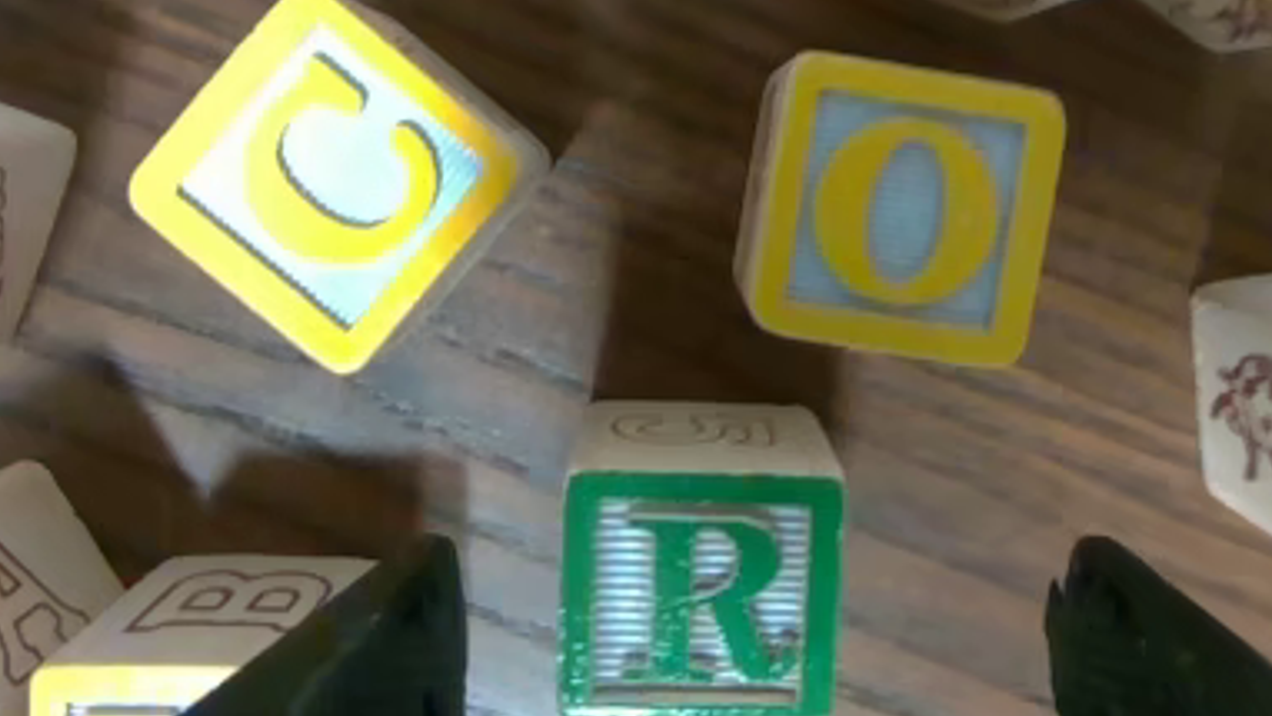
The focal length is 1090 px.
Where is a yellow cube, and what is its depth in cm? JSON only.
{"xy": [910, 154], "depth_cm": 11.4}
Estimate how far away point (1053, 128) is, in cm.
11.4
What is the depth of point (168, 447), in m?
0.140
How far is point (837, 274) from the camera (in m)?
0.114
